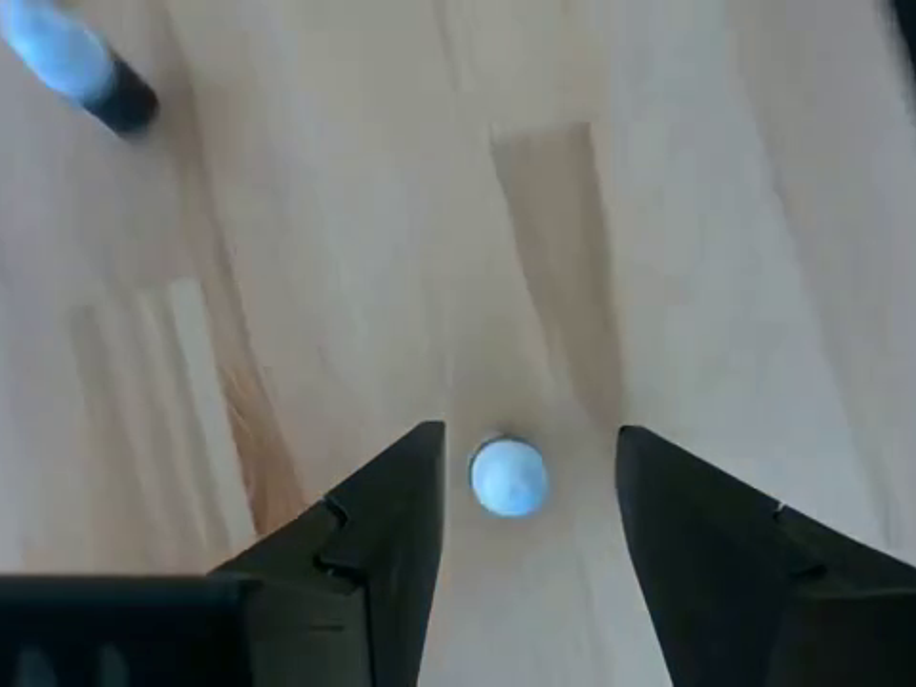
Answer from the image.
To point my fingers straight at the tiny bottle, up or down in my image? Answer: Up.
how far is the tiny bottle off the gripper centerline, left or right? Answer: Left by 11.6 centimetres.
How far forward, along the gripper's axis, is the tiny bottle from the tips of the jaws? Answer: 7.2 centimetres.
